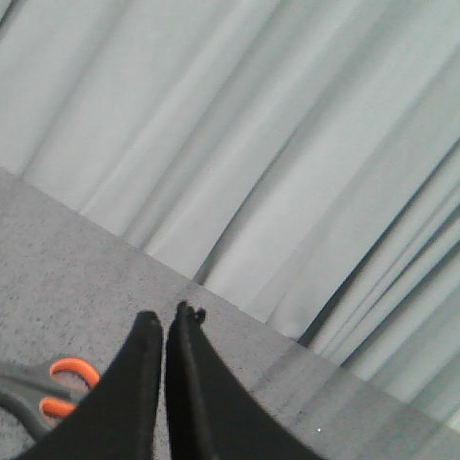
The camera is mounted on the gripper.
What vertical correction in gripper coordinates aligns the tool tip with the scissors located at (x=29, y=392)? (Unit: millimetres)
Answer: 137 millimetres down
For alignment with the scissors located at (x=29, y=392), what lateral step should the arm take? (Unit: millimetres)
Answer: 83 millimetres to the left
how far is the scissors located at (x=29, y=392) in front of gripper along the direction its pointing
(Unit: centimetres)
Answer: approximately 14.0 centimetres
